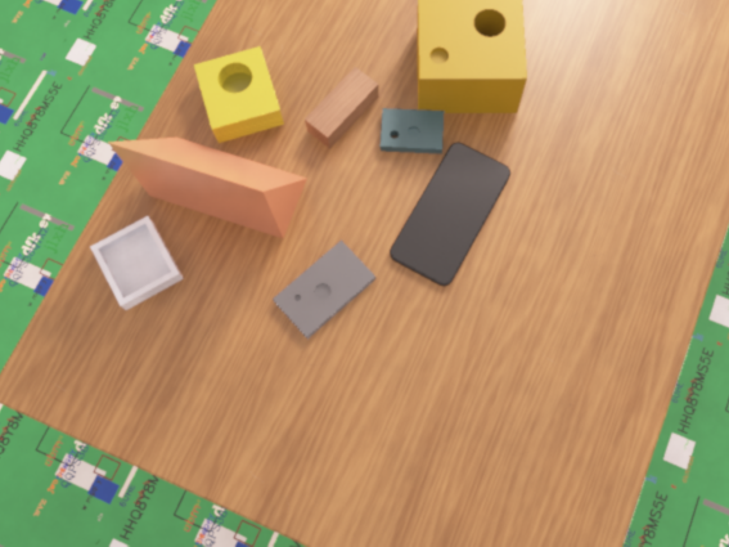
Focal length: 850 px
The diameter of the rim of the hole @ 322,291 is 0.7 in.
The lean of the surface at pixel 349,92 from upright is 90°.
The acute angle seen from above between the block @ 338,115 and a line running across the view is 49°.
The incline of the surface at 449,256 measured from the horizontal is 0°.
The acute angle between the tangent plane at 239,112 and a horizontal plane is 1°.
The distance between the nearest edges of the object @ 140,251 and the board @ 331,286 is 3.8 in.
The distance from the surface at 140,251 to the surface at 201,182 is 5.3 in.
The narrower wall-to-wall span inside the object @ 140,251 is 2.1 in.
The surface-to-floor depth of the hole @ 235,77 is 0.9 in.
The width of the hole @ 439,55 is 0.8 in.
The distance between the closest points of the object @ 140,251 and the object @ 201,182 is 1.0 in.
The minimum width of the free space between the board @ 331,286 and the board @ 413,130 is 4.4 in.
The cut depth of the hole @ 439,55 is 0.3 in.
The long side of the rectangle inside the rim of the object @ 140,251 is 2.4 in.
